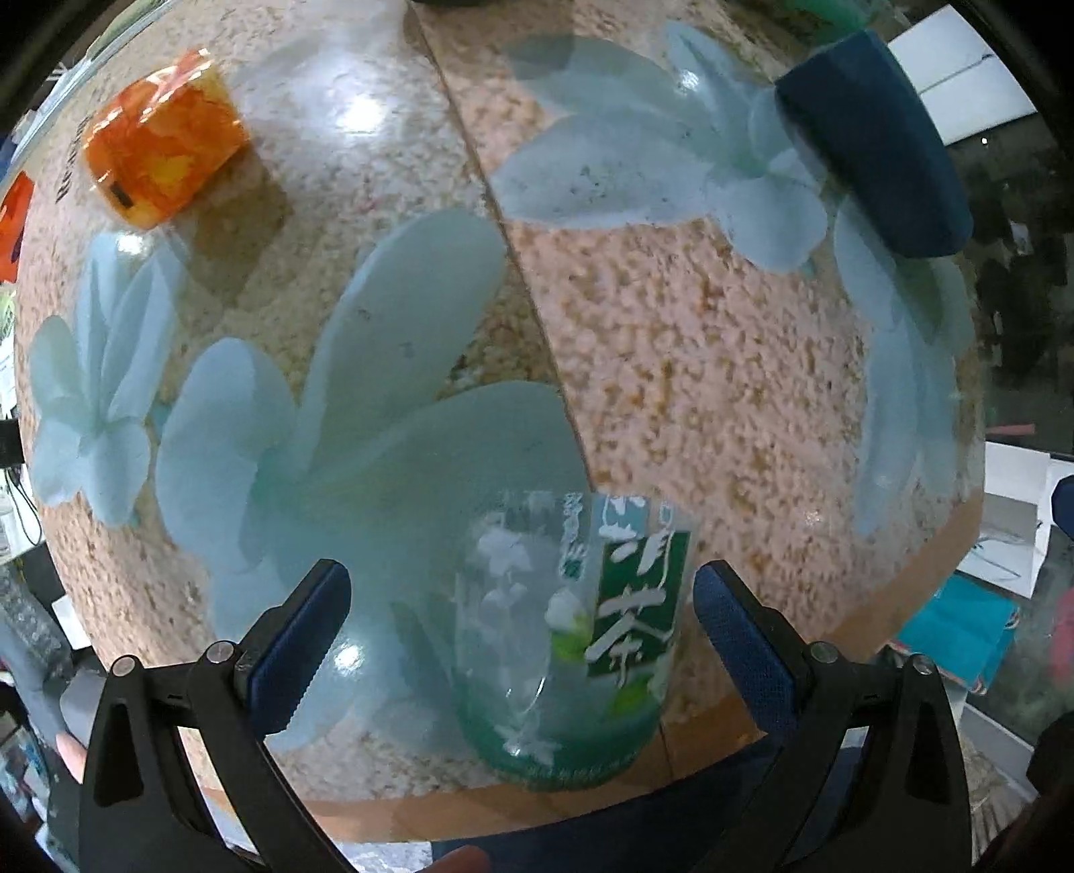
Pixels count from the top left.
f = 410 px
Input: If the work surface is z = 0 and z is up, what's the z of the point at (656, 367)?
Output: It's 0 mm up.
